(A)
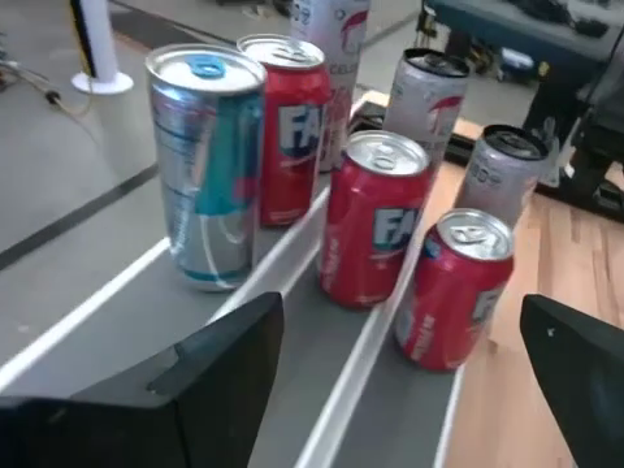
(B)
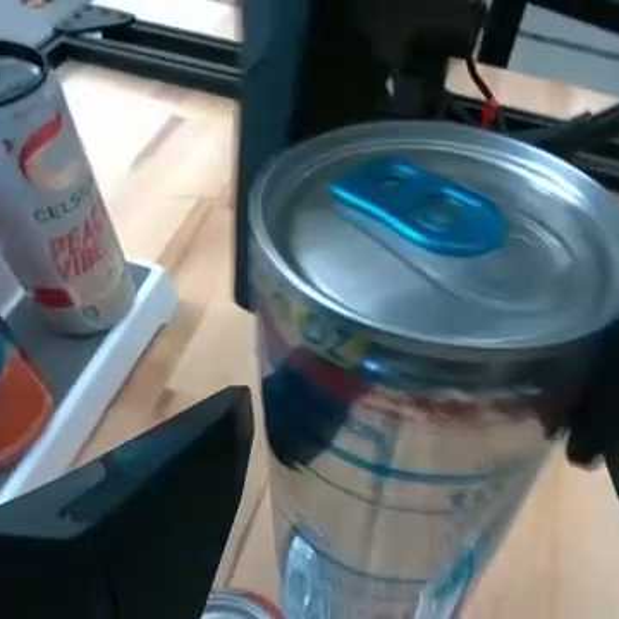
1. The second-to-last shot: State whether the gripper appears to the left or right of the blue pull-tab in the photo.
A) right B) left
A
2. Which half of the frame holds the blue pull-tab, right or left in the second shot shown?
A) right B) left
A
